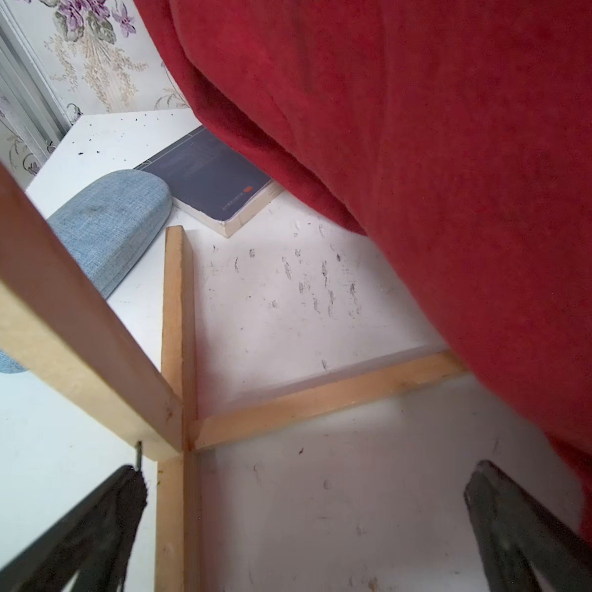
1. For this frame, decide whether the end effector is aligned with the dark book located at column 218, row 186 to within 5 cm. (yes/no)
no
